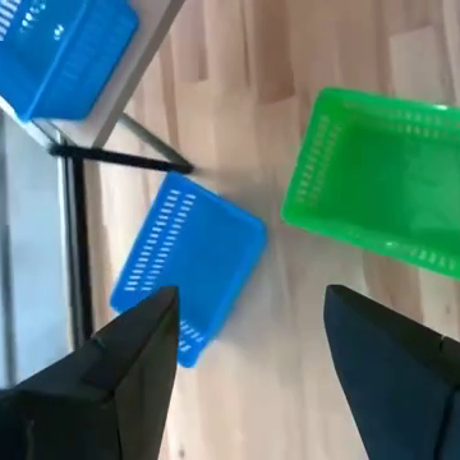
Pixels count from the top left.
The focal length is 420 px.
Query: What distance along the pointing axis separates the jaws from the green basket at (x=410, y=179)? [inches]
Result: Approx. 9.7 in.
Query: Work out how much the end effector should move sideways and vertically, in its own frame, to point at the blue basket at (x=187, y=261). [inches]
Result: To center the blue basket at (x=187, y=261) on the tool axis, the gripper moves 1.9 in left and 4.9 in down.
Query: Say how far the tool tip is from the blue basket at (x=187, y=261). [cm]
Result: The fingertips are 33.7 cm from the blue basket at (x=187, y=261).
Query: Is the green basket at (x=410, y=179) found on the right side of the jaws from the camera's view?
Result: Yep
